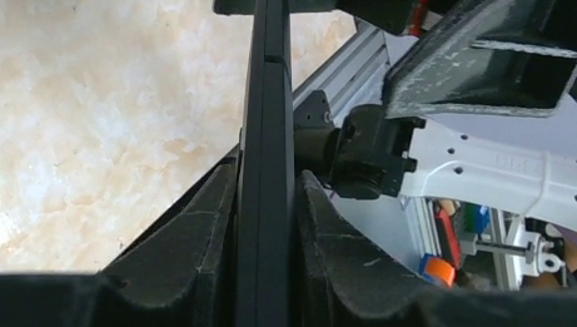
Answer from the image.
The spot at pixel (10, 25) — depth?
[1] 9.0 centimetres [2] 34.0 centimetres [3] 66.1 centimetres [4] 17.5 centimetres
2
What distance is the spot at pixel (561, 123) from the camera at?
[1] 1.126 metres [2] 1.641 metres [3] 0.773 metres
3
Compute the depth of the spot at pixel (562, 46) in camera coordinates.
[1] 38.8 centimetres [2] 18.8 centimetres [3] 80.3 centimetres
2
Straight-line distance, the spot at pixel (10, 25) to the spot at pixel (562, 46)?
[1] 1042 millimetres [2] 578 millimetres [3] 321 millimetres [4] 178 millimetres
3
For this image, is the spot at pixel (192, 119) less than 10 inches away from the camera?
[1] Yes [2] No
2
